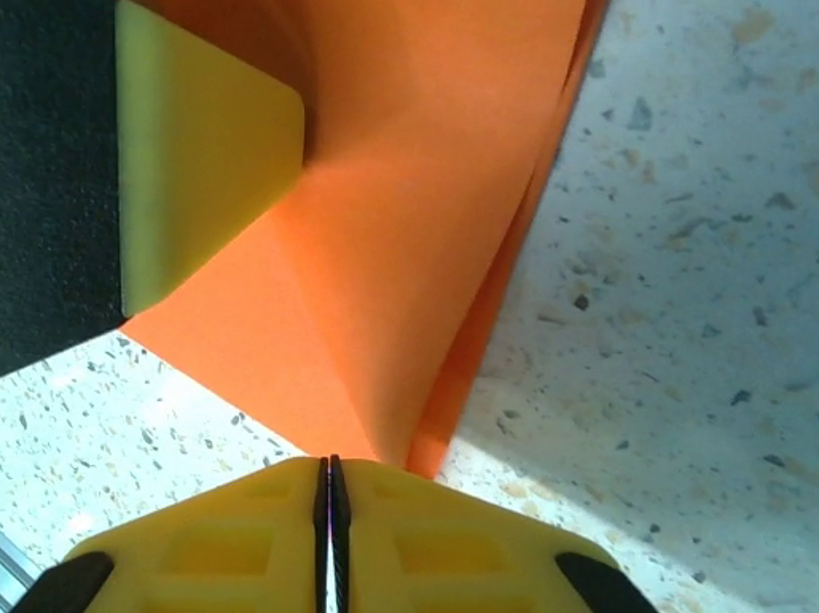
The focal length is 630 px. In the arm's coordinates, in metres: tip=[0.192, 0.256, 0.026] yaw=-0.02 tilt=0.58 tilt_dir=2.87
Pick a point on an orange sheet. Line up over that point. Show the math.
Orange sheet: pixel (416, 7)
Going straight down, the gripper lands at: (391, 422)
Gap right in the picture: about 0.003 m
Gap up in the picture: about 0.068 m
Picture right, in the arm's axes = (cos(yaw), sin(yaw)) = (cos(-0.02), sin(-0.02)) = (1.000, -0.020)
Picture up, in the arm's axes = (-sin(yaw), cos(yaw)) = (0.020, 1.000)
Move = gap right * picture right + gap up * picture up = 0.003 * (1.000, -0.020) + 0.068 * (0.020, 1.000) = (0.004, 0.068) m
New position = tip + move = (0.192, 0.256) + (0.004, 0.068) = (0.196, 0.324) m
Length of the move = sqrt(0.004^2 + 0.068^2) = 0.068 m
Already lined up (within 0.02 m)? 0.068 >= 0.02, so no
